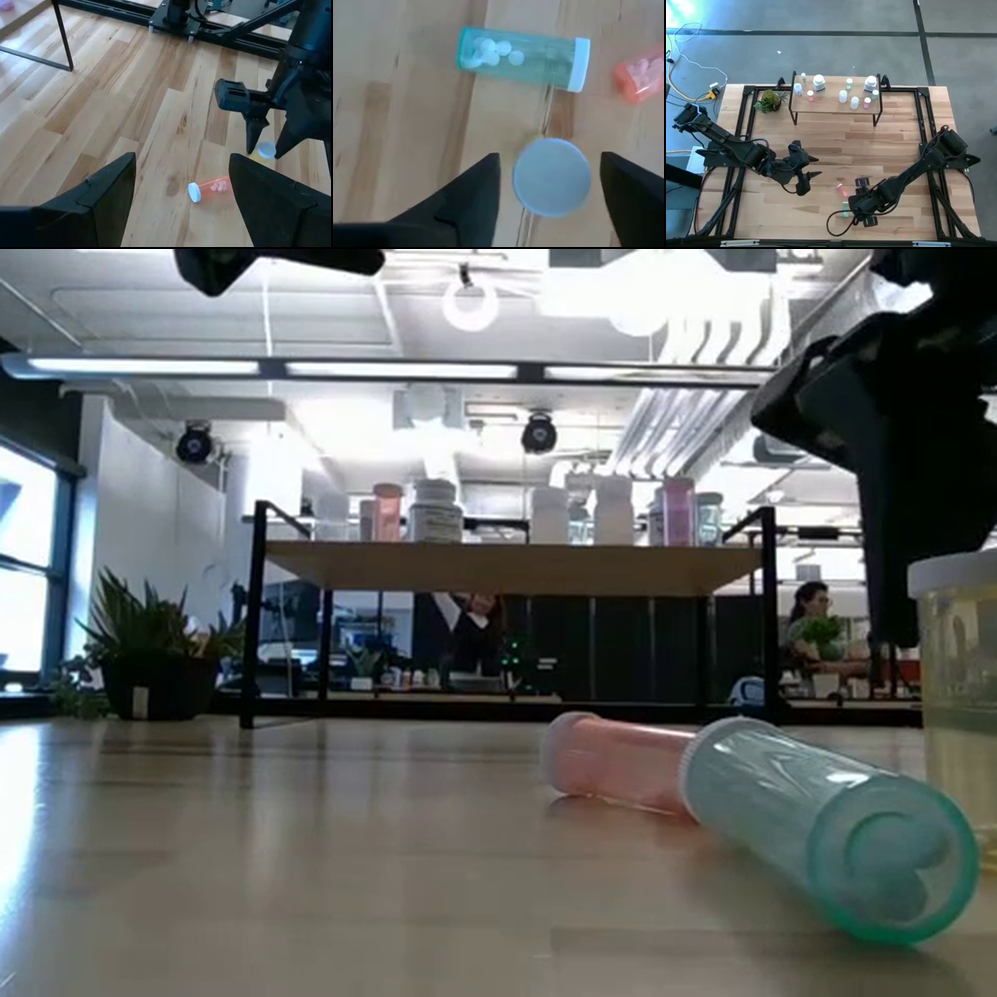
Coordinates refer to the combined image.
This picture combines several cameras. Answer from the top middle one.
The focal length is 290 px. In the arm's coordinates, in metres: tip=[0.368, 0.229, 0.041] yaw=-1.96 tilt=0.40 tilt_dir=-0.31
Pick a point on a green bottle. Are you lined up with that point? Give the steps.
Green bottle: at (523, 56)
Spot straight below the gripper: (556, 164)
Error right in the picture ≈ -0.015 m
Error up in the picture ≈ 0.051 m
Picture right, in the arm's axes = (cos(yaw), sin(yaw)) = (cos(-1.96), sin(-1.96)) = (-0.379, -0.925)
Picture up, in the arm's axes = (-sin(yaw), cos(yaw)) = (0.925, -0.379)
Move = error right · picture right + error up · picture up = -0.015 · (-0.379, -0.925) + 0.051 · (0.925, -0.379) = (0.053, -0.005) m
Target = tip + move = (0.368, 0.229) + (0.053, -0.005) = (0.421, 0.224) m
Length of the move = √(0.053² + (-0.005)²) = 0.053 m
Lined up (within 0.02 m)? 0.053 ≥ 0.02, so no
